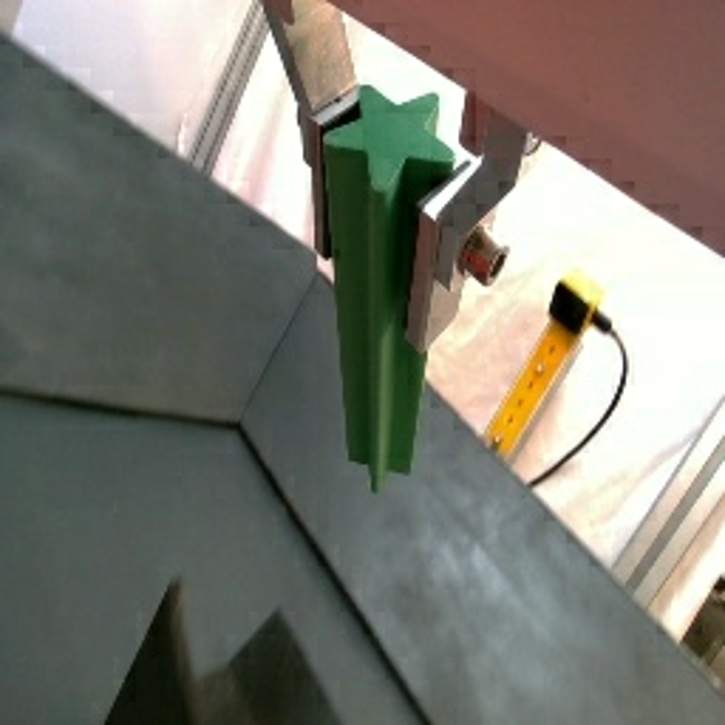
the spot at (324, 536) camera distance - 0.431 m
closer to camera (the spot at (35, 652) vs the spot at (681, 315)) - The spot at (35, 652)
measured depth of the spot at (581, 431) - 0.531 m
the spot at (35, 514)/the spot at (92, 24) closer to camera - The spot at (35, 514)
distance camera to the spot at (60, 454) - 0.319 m
the spot at (92, 24) distance from the spot at (35, 514) - 0.799 m
